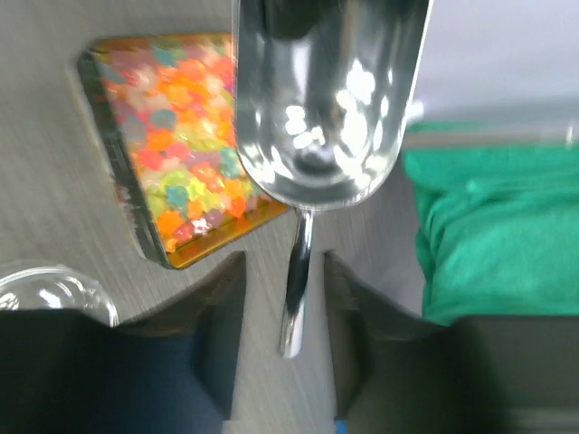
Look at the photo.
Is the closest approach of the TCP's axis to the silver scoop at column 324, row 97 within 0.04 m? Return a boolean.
false
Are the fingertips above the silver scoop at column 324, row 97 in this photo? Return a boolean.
false
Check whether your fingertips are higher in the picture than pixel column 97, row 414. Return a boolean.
true
